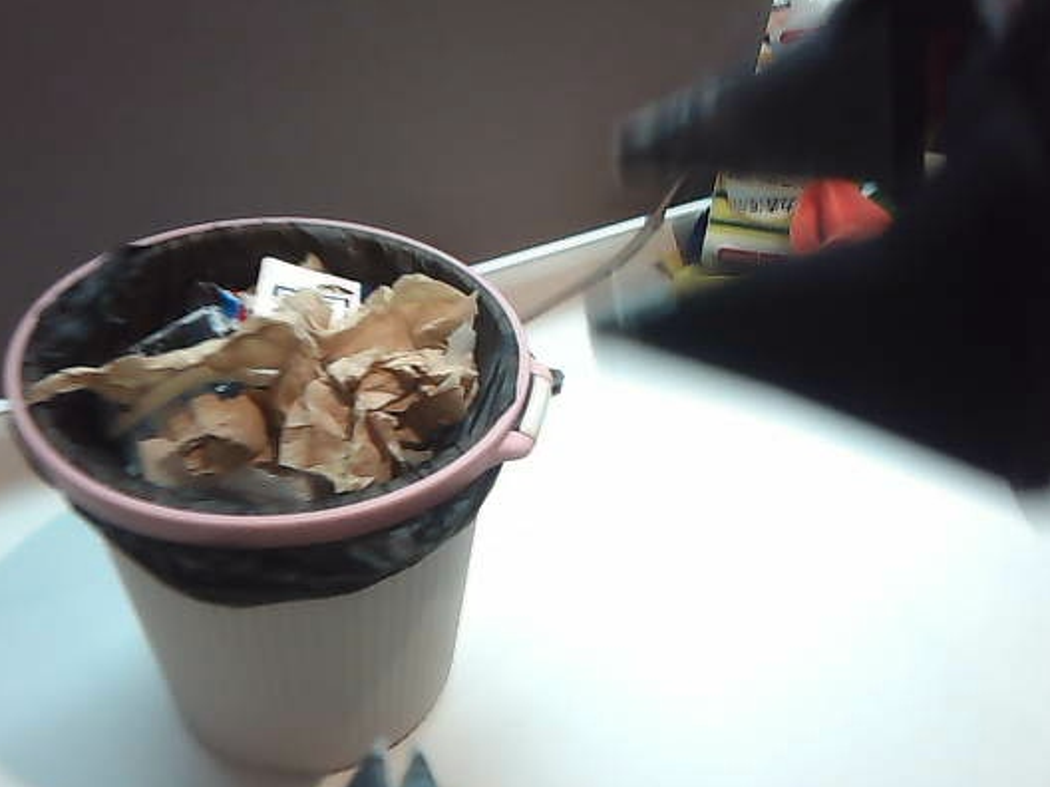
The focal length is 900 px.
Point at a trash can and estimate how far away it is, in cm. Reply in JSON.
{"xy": [299, 625], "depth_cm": 43.2}
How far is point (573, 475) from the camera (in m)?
0.767
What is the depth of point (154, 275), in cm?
50.6
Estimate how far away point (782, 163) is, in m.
0.231
